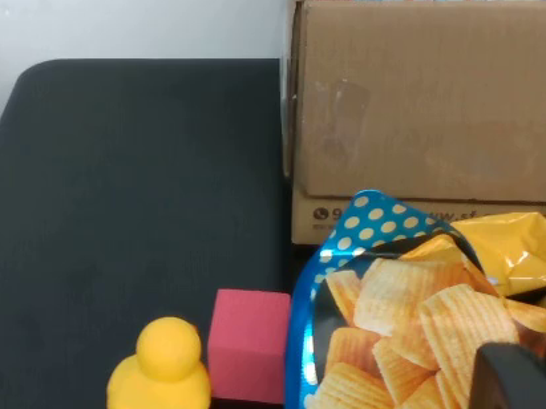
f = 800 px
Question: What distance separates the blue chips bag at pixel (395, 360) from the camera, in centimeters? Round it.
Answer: Approx. 28 centimeters

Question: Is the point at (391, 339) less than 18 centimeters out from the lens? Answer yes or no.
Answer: No

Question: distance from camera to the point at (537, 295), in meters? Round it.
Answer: Approx. 0.35 meters

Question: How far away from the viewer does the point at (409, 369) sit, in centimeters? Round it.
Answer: Approx. 28 centimeters

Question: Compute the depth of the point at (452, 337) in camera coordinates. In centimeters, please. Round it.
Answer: Approx. 28 centimeters

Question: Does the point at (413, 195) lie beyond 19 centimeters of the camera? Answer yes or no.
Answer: Yes

